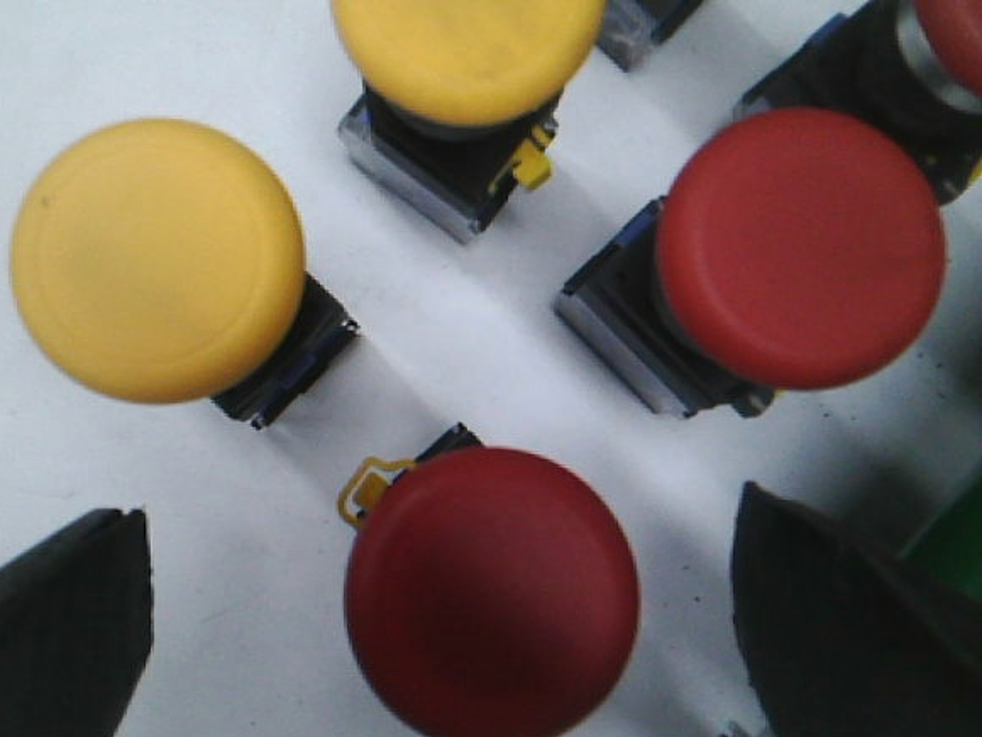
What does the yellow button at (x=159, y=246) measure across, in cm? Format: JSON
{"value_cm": 3.7}

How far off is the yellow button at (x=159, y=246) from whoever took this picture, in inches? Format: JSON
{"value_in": 4.2}

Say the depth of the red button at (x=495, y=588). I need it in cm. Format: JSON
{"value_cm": 10.6}

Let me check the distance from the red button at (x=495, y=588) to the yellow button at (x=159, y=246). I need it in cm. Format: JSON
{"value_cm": 6.1}

